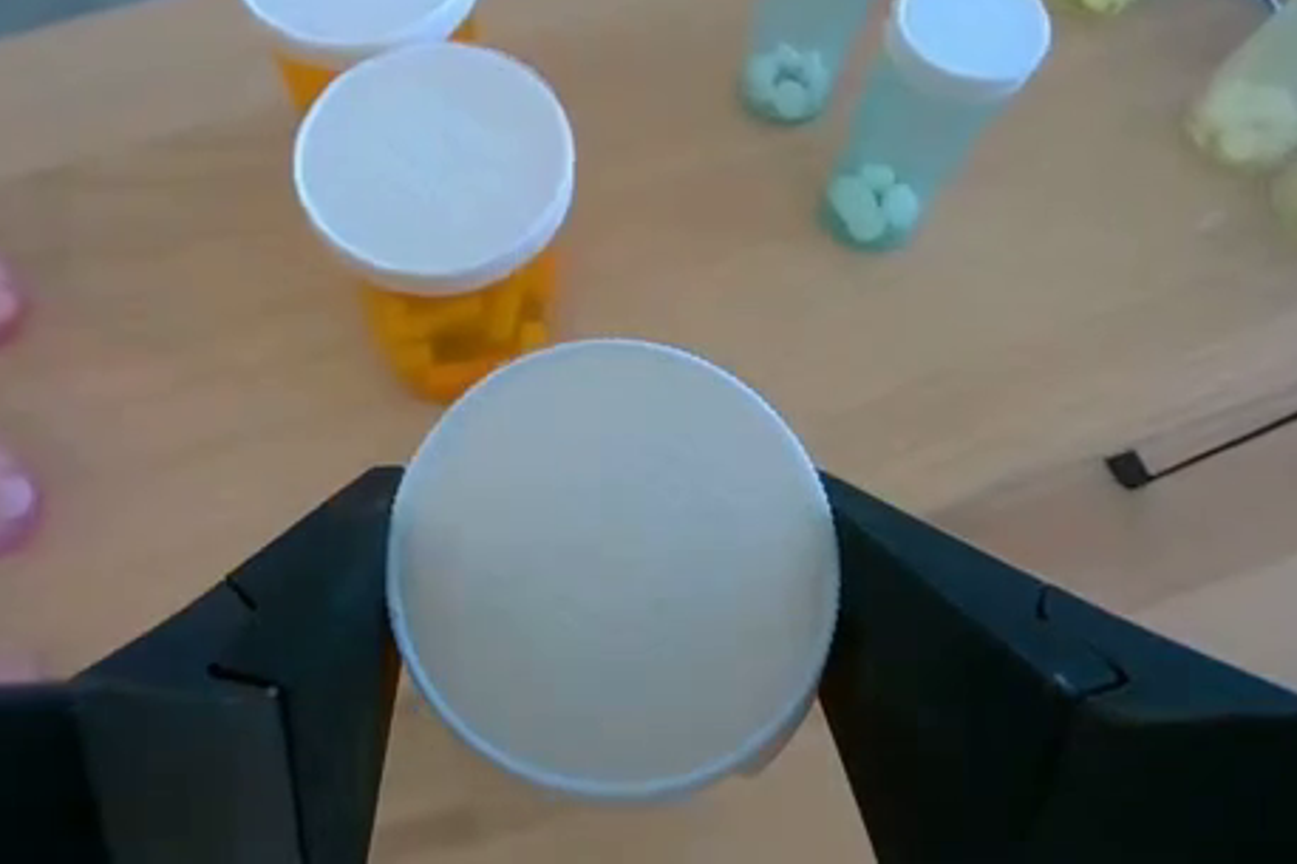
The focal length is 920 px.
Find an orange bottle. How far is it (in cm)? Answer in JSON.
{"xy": [613, 562], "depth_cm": 9.1}
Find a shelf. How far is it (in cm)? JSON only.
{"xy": [171, 369], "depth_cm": 21.0}
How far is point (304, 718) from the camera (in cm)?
6.9
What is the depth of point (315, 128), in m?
0.15
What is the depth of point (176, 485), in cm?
19.9
